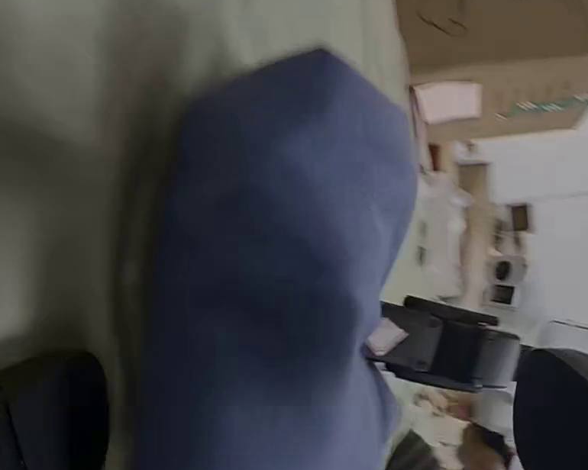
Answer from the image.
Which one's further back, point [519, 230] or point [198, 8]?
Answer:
Between point [519, 230] and point [198, 8], the greater distance from the camera belongs to point [519, 230].
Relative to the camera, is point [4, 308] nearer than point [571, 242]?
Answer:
yes
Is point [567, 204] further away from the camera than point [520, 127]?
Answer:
yes
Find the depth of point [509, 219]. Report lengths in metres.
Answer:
Looking through the camera, point [509, 219] is about 3.01 m away.
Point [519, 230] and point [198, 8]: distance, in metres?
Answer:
Going straight from point [519, 230] to point [198, 8] covers 3.33 m.
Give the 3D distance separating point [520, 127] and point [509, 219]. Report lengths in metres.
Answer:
The real-world distance between point [520, 127] and point [509, 219] is approximately 2.14 m.
